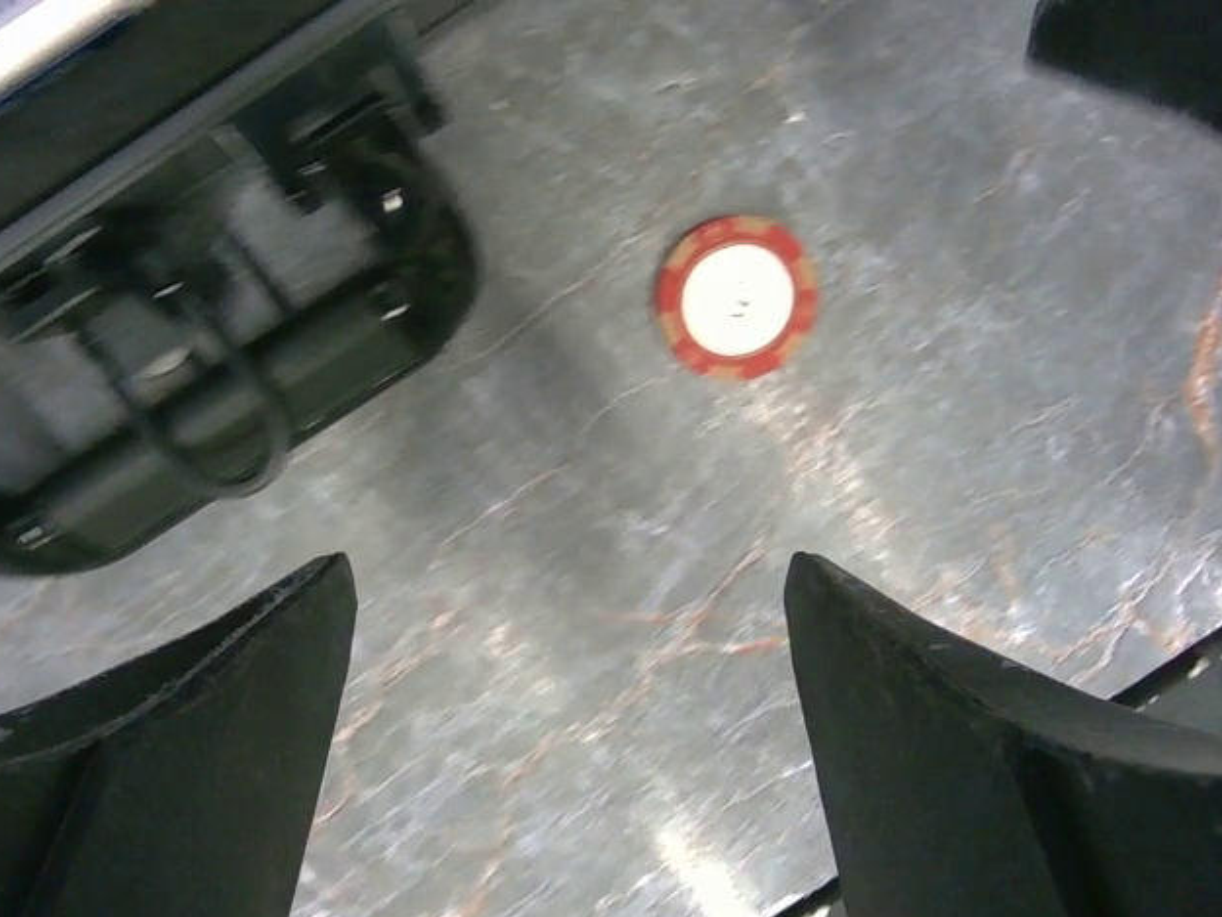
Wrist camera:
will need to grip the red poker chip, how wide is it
About 40mm.
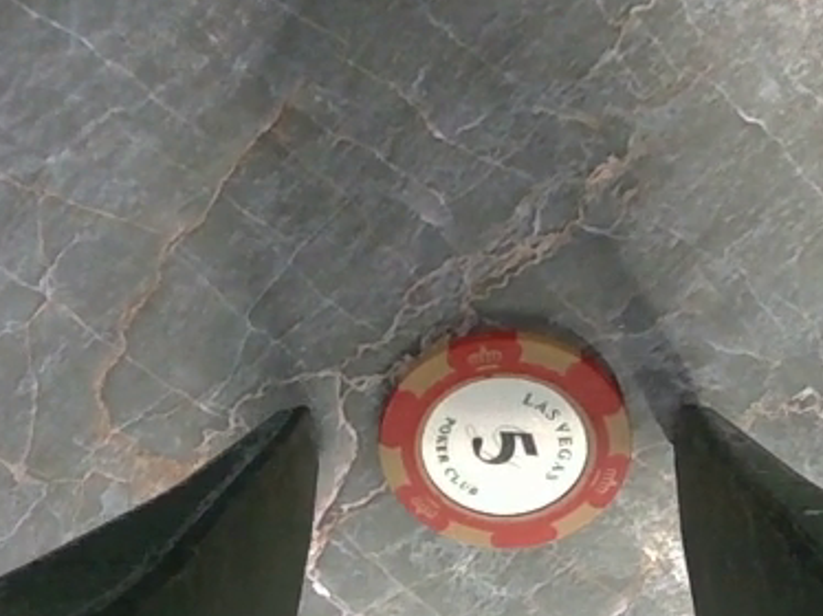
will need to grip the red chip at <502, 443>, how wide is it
About 39mm.
